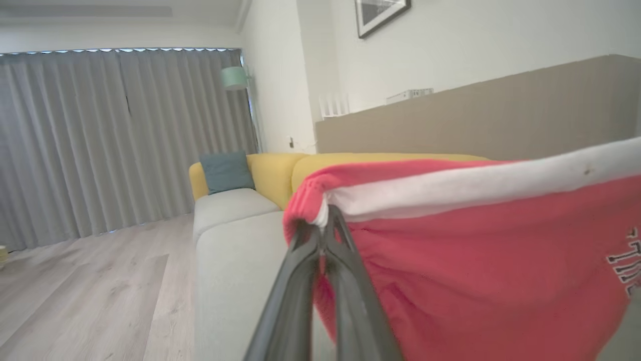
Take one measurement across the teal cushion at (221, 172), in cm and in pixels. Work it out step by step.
Physical size ≈ 43.6 cm
Edge pixels: (205, 174), (248, 169)
Size in the image = √((248 - 205)² + (174 - 169)²) = 43 px
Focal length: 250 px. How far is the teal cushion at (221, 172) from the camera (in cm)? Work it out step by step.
Depth = focal length · physical size / size in the image = 250 · 43.6 / 43 = 253.5 cm
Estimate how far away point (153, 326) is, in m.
1.153
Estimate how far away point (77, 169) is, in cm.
269.0
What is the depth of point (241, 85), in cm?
292.2
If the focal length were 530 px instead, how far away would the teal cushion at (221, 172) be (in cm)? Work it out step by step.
Depth = focal length · physical size / size in the image = 530 · 43.6 / 43 = 537.4 cm
